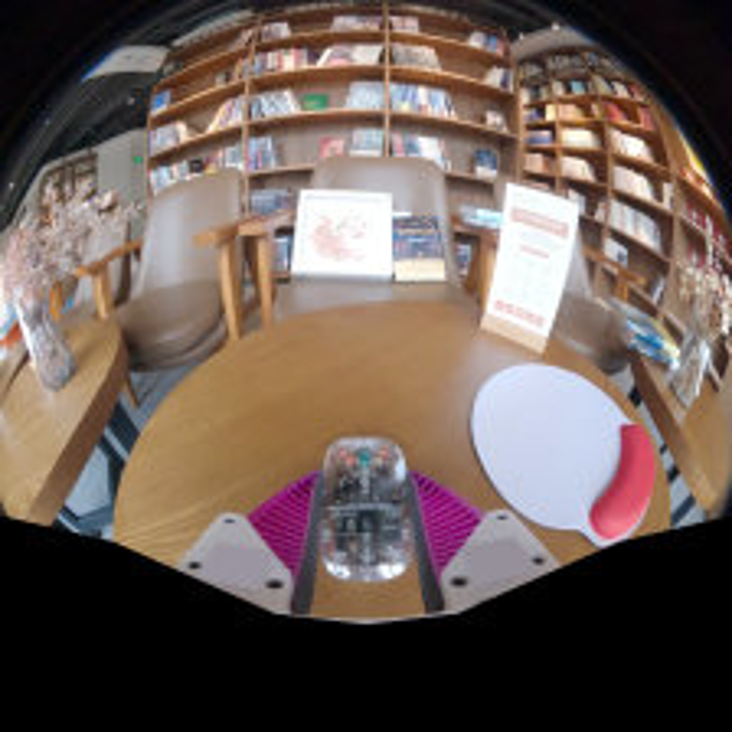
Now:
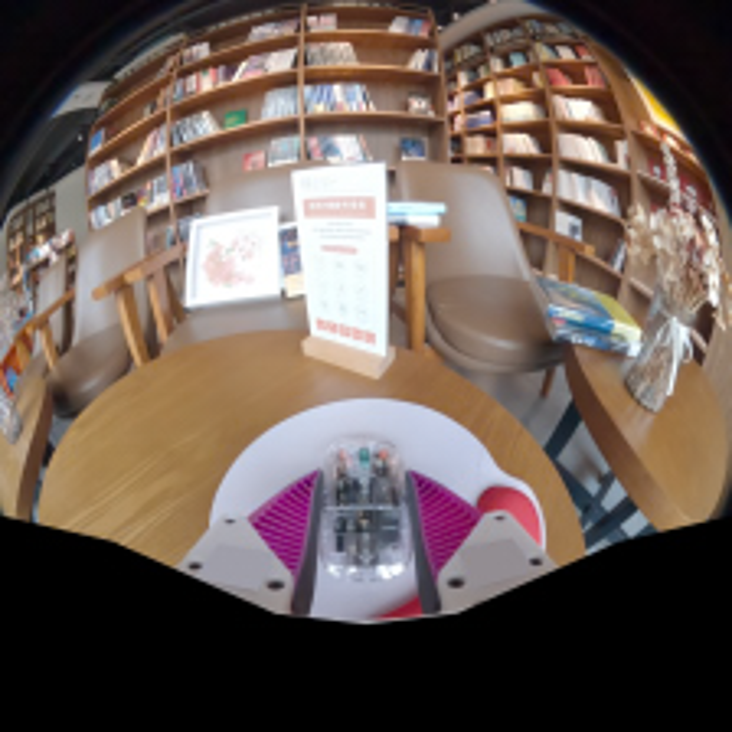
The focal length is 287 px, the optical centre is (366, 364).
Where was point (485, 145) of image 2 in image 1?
[543, 163]
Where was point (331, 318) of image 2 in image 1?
[511, 301]
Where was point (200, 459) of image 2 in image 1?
[434, 398]
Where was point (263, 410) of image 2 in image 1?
[471, 363]
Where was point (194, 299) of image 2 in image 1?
[300, 266]
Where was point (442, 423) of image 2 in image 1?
[589, 386]
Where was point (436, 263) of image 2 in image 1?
hidden
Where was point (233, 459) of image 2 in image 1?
[467, 398]
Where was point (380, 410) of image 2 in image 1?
[553, 373]
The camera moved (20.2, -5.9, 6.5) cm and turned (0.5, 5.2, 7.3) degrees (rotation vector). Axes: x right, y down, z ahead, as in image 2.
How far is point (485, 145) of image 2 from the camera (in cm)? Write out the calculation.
Same point in image 1: (543, 163)
Lens distortion: too large to triangulate
Depth by eye ~ 226.2 cm
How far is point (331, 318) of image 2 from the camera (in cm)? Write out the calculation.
Same point in image 1: (511, 301)
Lens distortion: too large to triangulate
Depth by eye ~ 32.3 cm
